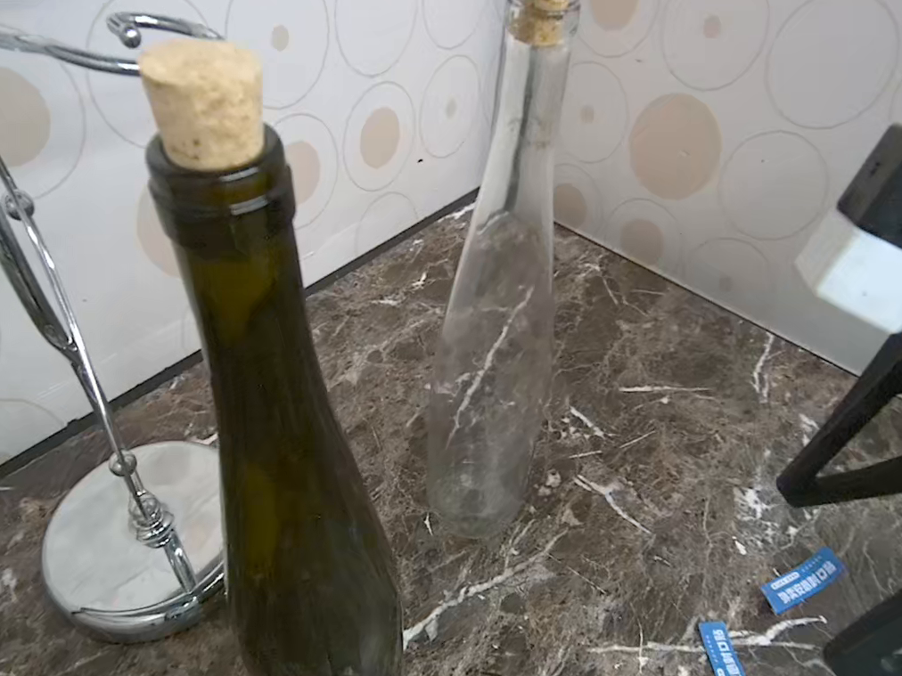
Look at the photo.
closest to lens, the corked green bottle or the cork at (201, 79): The cork
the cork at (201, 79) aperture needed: 0.8 inches
